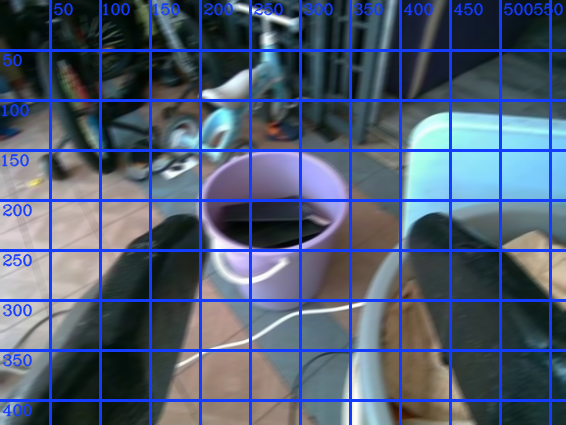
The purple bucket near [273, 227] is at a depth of 81.8 cm.
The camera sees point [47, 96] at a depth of 96.6 cm.
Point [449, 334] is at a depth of 8.1 cm.
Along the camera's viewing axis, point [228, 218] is 81.9 cm out.
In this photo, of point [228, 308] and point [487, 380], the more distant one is point [228, 308].
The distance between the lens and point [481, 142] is 34.7 cm.
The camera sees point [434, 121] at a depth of 36.1 cm.
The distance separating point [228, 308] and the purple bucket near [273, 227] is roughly 25.7 cm.
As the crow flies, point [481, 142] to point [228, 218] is 57.7 cm.
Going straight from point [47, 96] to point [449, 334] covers 116.9 cm.
